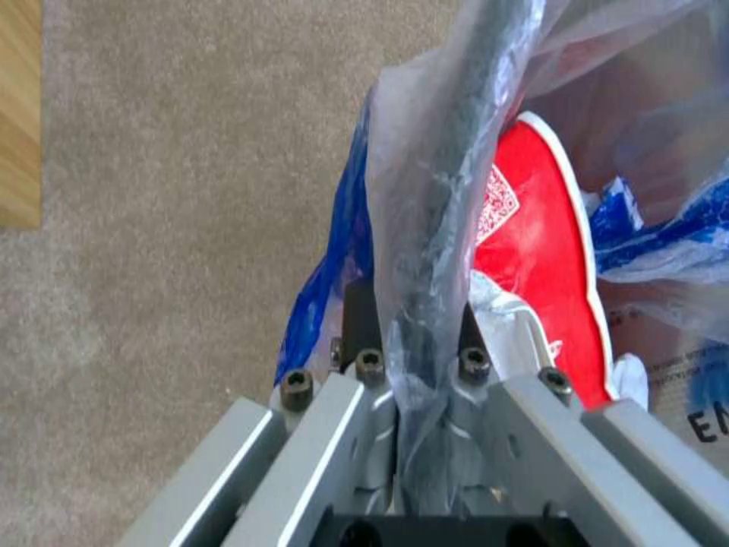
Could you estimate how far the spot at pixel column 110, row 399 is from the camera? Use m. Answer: 0.405 m.
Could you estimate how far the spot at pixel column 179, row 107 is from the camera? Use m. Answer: 0.473 m.
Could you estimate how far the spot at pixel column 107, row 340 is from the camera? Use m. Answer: 0.414 m.
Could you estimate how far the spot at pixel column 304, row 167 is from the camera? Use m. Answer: 0.489 m.
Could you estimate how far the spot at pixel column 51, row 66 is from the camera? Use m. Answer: 0.458 m.
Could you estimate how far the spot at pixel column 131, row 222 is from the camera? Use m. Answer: 0.440 m.
